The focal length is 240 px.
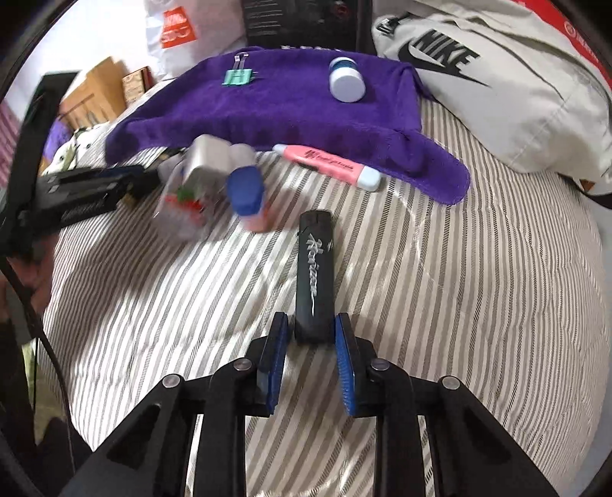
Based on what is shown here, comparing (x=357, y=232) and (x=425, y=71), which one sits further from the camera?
(x=425, y=71)

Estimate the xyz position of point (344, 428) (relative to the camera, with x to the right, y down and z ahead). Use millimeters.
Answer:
(18, 90, 101)

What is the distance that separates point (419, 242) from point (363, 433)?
123 millimetres

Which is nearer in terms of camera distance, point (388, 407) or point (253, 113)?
point (388, 407)

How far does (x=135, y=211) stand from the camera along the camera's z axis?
17.0 cm

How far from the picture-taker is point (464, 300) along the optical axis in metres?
0.127

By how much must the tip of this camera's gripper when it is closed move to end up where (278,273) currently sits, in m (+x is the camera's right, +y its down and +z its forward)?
(-0.020, -0.028, 0.010)

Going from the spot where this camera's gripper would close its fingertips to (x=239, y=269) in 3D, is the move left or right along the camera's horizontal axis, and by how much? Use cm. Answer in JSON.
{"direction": "left", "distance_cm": 4.6}

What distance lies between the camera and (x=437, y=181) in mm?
145

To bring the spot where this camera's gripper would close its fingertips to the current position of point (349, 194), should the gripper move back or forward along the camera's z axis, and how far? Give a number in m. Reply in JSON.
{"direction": "forward", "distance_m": 0.034}

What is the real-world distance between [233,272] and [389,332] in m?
0.099

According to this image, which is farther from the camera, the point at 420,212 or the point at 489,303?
the point at 420,212

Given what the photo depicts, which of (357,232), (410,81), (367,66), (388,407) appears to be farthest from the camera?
(367,66)

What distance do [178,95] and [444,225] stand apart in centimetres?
37.6

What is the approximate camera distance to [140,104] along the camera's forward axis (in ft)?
0.970

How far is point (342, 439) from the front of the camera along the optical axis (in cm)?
9.8

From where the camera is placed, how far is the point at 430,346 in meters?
0.117

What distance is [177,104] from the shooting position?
0.791 feet

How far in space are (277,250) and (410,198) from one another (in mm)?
103

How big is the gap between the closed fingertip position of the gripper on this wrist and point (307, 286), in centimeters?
2.3

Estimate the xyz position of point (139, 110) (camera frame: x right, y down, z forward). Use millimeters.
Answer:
(-227, -198, 201)

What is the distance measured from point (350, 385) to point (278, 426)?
6.4 cm

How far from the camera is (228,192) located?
0.419ft

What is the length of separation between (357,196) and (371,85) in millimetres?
194

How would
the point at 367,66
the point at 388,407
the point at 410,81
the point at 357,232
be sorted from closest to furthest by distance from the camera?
the point at 388,407 → the point at 357,232 → the point at 410,81 → the point at 367,66

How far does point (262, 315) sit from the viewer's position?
12.9 centimetres

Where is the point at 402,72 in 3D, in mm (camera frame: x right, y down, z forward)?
(113, -229, 204)
